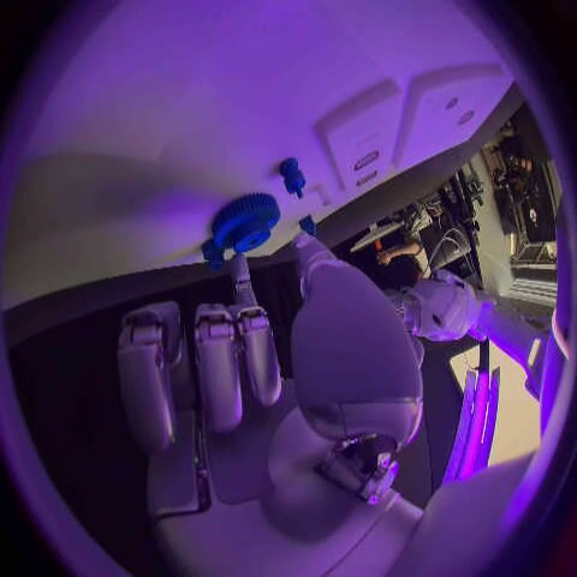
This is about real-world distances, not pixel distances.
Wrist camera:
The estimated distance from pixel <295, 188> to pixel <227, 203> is 49 mm.
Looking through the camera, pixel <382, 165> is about 129 mm away.
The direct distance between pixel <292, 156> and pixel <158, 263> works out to 137 mm.
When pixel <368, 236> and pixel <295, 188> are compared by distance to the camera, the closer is pixel <295, 188>.
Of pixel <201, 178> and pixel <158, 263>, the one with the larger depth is pixel <158, 263>.
